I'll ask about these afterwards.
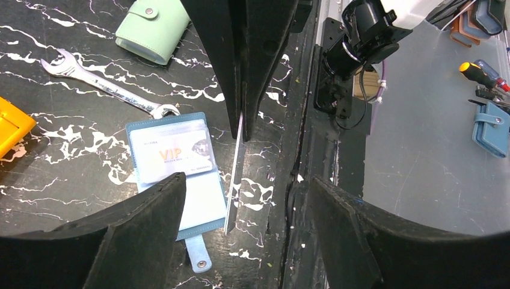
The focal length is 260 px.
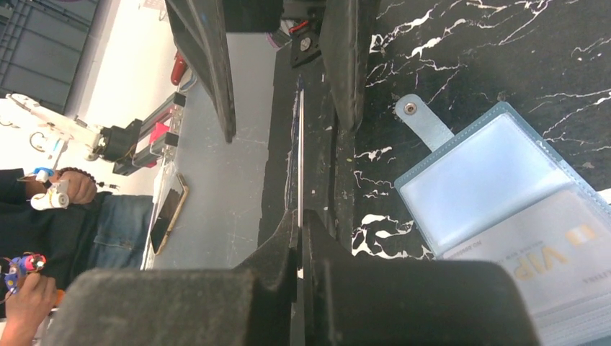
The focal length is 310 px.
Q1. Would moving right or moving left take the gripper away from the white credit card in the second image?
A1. left

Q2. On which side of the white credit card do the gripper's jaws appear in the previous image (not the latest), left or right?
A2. right

